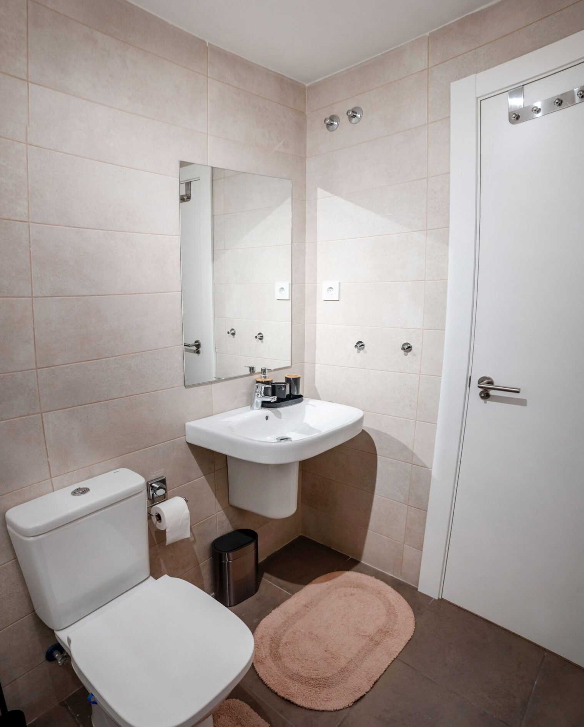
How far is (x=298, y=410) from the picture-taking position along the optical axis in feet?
6.49

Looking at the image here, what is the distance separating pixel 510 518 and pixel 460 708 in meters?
0.67

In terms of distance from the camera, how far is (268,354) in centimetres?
206

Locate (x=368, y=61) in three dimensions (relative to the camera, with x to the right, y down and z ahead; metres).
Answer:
(0.33, -1.31, 1.82)

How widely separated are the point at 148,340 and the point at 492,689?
1.76m

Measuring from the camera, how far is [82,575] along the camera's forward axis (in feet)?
4.23

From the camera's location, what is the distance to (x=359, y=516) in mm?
2149

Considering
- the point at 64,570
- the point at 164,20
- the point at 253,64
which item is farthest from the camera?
the point at 253,64

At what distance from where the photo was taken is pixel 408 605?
6.14 feet

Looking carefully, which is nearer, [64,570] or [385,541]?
[64,570]

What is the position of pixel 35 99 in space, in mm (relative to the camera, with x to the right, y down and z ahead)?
(-753, -778, 1238)

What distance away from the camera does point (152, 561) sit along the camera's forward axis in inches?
65.2

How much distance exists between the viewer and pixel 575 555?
153 cm

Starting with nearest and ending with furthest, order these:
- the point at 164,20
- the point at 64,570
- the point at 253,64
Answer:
the point at 64,570 < the point at 164,20 < the point at 253,64

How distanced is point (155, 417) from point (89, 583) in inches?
22.9

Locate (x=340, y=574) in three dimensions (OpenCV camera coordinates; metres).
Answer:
(0.24, 1.04, 2.08)

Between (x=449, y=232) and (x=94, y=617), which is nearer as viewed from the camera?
(x=94, y=617)

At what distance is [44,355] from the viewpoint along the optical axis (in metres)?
1.31

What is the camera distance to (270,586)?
2001mm

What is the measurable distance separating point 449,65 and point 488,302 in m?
0.92

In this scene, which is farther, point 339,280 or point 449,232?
point 339,280

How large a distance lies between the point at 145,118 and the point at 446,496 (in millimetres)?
1893

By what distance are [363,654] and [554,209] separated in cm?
178
